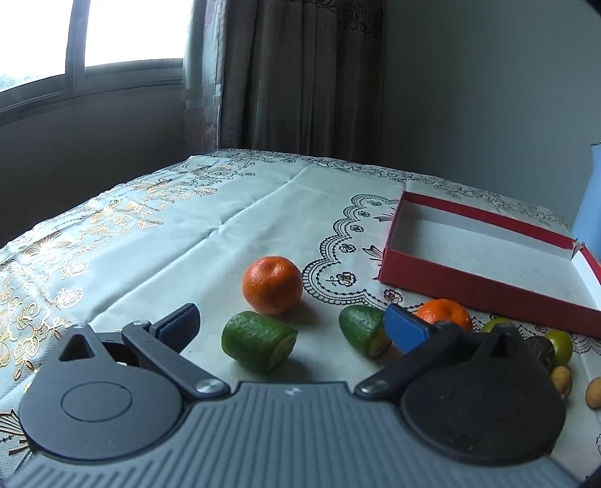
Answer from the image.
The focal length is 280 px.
The estimated depth of point [350, 323] from the camera is 173 millimeters.
The estimated depth of point [76, 228] from the camera is 298 millimeters.
The estimated depth of point [406, 325] from the camera is 108 millimeters.
The estimated depth of point [278, 43] from the camera is 718 millimeters.
The estimated depth of point [254, 166] from the camera is 553 millimeters.
